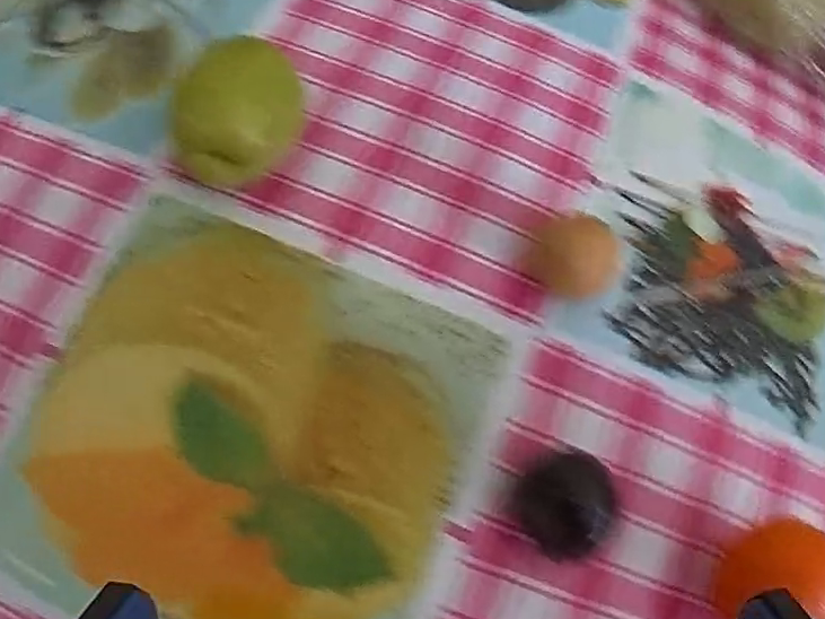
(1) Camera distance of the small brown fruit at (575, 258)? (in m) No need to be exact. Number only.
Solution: 0.18
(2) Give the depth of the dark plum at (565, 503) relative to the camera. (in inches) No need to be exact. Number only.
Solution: 6
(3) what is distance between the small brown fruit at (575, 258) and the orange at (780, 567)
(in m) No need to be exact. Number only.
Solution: 0.10
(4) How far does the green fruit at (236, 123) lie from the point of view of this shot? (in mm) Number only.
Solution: 163
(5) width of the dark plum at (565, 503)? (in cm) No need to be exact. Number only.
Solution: 3
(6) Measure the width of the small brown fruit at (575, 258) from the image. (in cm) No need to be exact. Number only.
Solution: 3
